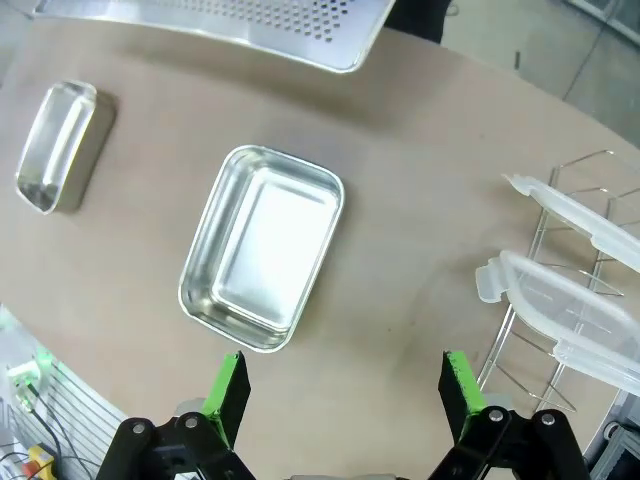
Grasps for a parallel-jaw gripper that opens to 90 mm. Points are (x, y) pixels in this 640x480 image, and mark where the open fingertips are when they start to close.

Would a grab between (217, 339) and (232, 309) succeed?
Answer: Yes

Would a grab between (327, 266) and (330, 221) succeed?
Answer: No

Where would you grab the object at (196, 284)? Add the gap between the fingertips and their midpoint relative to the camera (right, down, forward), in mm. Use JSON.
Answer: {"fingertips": [[194, 224], [233, 239]], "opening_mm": 50, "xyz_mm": [-114, -19, 377]}

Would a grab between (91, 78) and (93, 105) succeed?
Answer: No

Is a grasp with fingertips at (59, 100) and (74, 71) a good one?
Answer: No

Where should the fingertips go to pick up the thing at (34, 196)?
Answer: [[85, 108], [99, 76]]

